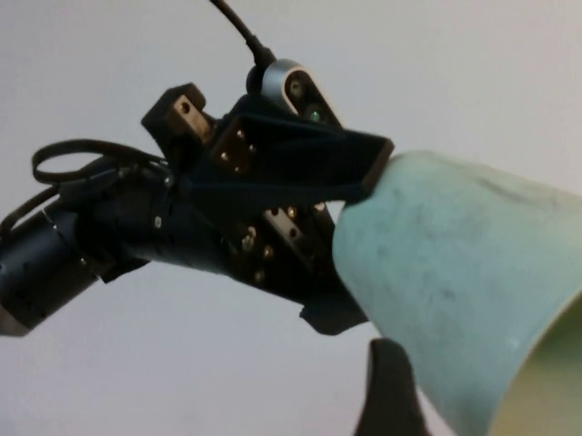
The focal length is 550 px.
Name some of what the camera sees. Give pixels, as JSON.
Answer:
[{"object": "cup", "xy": [455, 291]}]

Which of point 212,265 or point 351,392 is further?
point 351,392

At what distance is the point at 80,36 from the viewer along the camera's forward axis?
0.783 metres

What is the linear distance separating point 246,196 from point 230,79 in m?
0.647

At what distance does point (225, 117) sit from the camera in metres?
0.218

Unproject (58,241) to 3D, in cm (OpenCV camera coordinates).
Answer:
(-13.5, 0.7, 32.5)

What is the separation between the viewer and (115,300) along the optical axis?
80.4cm

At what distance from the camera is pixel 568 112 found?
0.936 m

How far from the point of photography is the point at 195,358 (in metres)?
0.819

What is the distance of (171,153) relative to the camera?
0.220m

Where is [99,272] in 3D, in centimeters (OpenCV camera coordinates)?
(-11.8, 2.7, 34.4)

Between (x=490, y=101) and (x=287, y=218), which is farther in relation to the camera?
(x=490, y=101)

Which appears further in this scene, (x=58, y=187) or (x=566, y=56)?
(x=566, y=56)

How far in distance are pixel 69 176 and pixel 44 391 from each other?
0.581 m

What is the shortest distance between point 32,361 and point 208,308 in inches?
10.23

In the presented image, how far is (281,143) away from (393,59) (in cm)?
74.7

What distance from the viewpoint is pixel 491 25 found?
903mm

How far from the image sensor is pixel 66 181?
33.1 centimetres
